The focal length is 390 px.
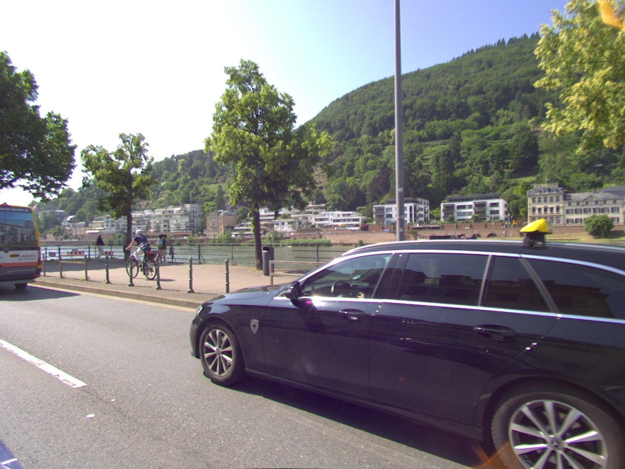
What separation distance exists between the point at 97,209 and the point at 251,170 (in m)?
15.7

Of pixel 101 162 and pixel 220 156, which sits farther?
pixel 101 162

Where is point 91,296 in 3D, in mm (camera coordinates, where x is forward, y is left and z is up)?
(10748, 6321, -1709)

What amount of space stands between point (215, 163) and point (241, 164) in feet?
5.64

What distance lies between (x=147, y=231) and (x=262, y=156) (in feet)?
15.6

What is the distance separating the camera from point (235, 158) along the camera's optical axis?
585 inches

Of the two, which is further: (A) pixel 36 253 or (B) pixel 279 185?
(B) pixel 279 185

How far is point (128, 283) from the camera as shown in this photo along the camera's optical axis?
12.3 metres

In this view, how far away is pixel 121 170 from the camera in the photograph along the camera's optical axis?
926 inches

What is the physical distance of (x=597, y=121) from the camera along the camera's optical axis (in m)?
7.30

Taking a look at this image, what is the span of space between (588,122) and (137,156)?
23.6 m

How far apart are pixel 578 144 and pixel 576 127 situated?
1.27 ft

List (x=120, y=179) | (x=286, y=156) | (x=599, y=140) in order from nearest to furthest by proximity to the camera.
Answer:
(x=599, y=140)
(x=286, y=156)
(x=120, y=179)

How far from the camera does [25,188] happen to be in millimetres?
24685

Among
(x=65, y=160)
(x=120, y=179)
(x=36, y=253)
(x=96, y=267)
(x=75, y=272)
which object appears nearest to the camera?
(x=36, y=253)

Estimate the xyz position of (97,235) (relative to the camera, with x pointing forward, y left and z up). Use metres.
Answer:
(23.99, 13.69, -0.09)

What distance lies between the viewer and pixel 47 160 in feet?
87.3

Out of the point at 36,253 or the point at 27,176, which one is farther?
the point at 27,176

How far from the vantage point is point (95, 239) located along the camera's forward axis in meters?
24.0

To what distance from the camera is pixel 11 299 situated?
32.2ft

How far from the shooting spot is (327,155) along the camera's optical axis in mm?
13626

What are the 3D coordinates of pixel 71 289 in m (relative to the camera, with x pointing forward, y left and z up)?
(11.84, 7.63, -1.69)

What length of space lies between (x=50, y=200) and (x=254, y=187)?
22.3m
